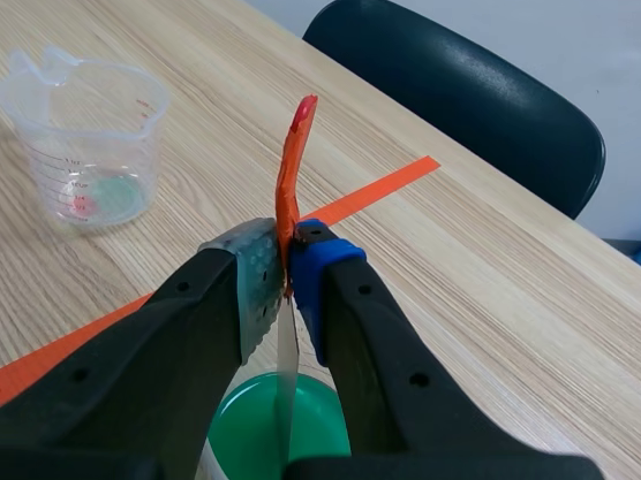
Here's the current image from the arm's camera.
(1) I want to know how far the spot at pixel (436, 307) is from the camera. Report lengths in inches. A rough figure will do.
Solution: 13 inches.
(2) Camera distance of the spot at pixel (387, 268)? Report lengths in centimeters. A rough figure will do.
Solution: 36 centimeters.
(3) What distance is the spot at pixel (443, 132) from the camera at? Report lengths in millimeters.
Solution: 568 millimeters.
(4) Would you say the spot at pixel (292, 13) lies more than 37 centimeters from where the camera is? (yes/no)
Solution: Yes.
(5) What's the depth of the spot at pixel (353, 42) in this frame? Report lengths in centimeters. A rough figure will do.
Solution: 61 centimeters.
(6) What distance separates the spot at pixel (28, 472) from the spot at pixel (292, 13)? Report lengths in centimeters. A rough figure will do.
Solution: 95 centimeters.
